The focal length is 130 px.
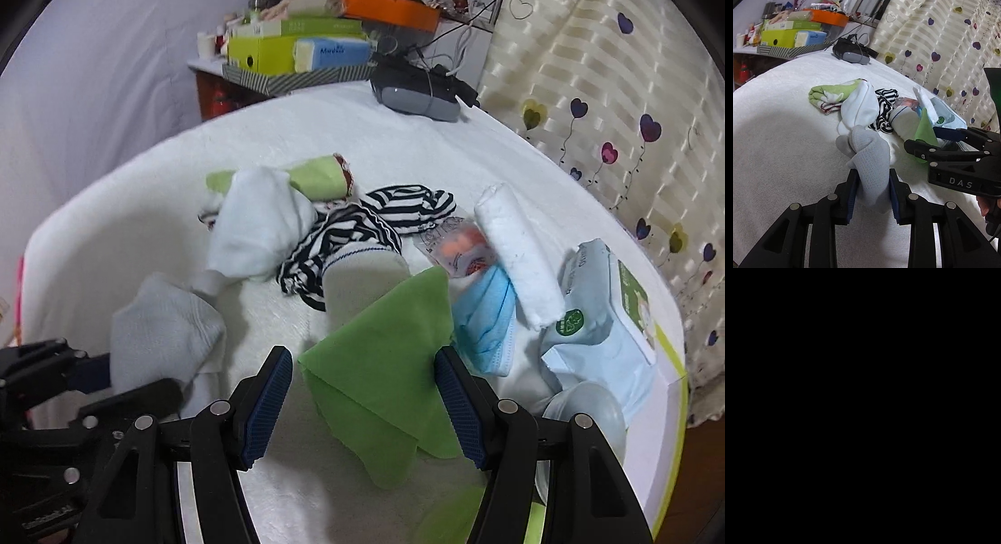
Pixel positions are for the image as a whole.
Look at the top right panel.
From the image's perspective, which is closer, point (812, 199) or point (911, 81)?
point (812, 199)

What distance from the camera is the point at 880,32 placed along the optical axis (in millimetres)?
497

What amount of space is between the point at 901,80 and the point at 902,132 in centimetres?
37.3

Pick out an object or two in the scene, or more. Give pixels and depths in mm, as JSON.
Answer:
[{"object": "grey sock", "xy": [870, 163], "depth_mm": 99}, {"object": "dark headset", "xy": [851, 52], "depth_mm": 374}, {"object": "white sock", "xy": [859, 109], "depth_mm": 154}, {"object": "white towel-covered table", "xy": [768, 134], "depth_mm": 121}, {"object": "heart-patterned curtain", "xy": [944, 41], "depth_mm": 507}, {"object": "rolled green towel", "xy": [830, 95], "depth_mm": 162}]

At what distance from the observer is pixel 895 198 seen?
77 millimetres

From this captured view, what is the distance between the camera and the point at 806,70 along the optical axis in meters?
0.258

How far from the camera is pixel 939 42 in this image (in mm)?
530

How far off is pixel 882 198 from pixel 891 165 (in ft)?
0.238

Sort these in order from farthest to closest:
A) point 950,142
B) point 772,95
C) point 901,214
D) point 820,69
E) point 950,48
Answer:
1. point 950,48
2. point 820,69
3. point 950,142
4. point 772,95
5. point 901,214

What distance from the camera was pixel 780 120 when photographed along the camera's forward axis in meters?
0.140

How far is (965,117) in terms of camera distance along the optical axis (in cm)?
79.7

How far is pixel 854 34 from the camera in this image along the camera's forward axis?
355mm

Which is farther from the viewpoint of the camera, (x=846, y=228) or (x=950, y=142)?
(x=950, y=142)

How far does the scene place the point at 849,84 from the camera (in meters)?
0.201

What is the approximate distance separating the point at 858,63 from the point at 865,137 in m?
0.408

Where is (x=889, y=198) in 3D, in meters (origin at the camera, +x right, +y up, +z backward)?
(0.019, -0.055, -0.096)

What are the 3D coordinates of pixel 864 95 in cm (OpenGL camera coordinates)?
(-0.3, 4.8, -15.3)

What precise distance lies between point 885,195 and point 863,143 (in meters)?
0.048
